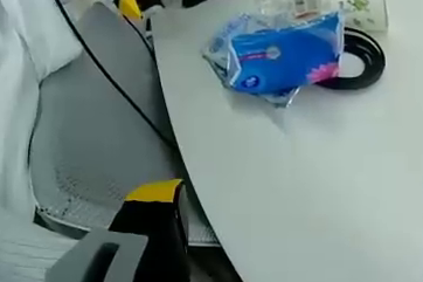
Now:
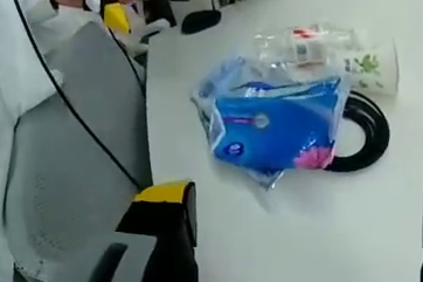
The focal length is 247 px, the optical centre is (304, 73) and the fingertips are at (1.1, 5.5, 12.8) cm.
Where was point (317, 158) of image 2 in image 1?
[327, 71]
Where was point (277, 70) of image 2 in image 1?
[280, 19]
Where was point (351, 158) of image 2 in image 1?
[353, 79]
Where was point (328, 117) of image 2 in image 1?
[332, 38]
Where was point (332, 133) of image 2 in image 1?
[337, 49]
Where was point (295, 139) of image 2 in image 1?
[304, 63]
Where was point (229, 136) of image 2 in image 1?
[245, 71]
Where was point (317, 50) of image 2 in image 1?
[312, 1]
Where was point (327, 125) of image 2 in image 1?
[331, 45]
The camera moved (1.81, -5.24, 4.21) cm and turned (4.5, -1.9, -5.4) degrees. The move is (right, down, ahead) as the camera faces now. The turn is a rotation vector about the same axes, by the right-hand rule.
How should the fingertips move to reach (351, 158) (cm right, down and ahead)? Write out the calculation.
In image 1: (353, 79)
Lens distortion: too large to triangulate
Depth by eye ≈ 24.4 cm
Right of the camera ≈ 4.8 cm
Down from the camera ≈ 8.9 cm
Offset = (right, down, depth) - fingertips = (4.8, 8.9, 24.4) - (1.1, 5.5, 12.8) = (3.7, 3.4, 11.6) cm
Between the fingers? no
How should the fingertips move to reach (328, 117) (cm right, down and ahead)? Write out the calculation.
In image 1: (332, 38)
Lens distortion: small
Without the rotation = (332, 38) rotated by (-4.5, 1.9, 5.4) degrees = (342, 61)
Shift in y = 61 - 117 = -56 px
Pixels from centre = 61 - 73 = -12 px
Depth = (focal length × move down - pixels from centre × move ahead) / shift = (247 × (-5.24) - (-12) × 4.21) / (-56) = (-1294.28 - (-50.52)) / (-56) = -1243.76 / (-56) = 22.2 cm
Right of the camera = (x - centre x) × depth / focal length = (328 - 304) × 22.2 / 247 = 2.2 cm
Down from the camera = (y - centre y) × depth / focal length = (117 - 73) × 22.2 / 247 = 4.0 cm
Offset = (right, down, depth) - fingertips = (2.2, 4.0, 22.2) - (1.1, 5.5, 12.8) = (1.1, -1.5, 9.4) cm
Between the fingers? no
